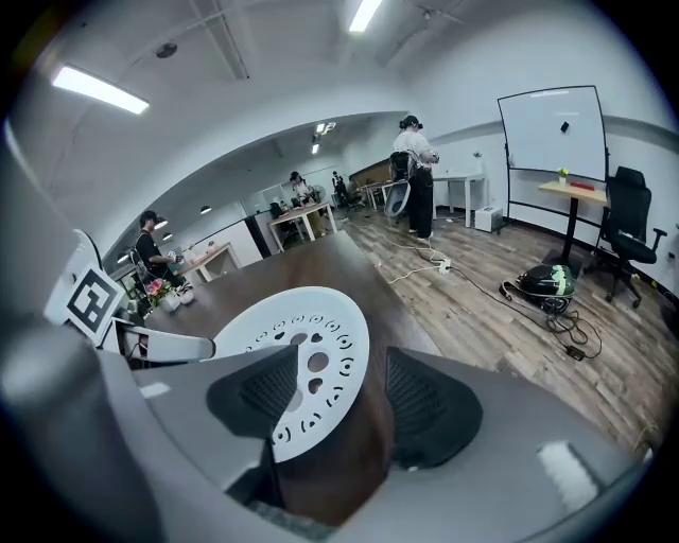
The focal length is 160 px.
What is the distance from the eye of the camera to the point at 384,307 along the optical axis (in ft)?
0.708

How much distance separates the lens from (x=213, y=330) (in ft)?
0.913

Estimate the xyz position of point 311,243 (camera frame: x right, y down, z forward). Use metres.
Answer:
(-0.122, -0.100, 0.610)

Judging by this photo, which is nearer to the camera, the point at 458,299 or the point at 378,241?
the point at 458,299

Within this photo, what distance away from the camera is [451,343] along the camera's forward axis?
77.9cm

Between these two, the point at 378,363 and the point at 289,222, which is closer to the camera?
the point at 378,363

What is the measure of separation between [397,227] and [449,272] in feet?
5.198

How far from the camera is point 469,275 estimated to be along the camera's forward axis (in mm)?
1185

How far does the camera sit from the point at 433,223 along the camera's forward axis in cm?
242.1

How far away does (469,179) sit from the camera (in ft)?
5.390

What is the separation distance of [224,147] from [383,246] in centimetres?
296.1

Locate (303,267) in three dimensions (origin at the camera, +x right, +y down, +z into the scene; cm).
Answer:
(-10.4, -0.3, 42.2)

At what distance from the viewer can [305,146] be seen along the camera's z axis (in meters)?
4.888

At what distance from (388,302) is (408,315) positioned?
3.8cm

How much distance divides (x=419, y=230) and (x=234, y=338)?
7.391ft

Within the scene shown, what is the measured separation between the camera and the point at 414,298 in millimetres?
1186

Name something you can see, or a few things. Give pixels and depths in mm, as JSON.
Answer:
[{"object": "tray", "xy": [309, 329], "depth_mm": 209}]

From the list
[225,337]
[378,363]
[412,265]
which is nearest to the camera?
[378,363]
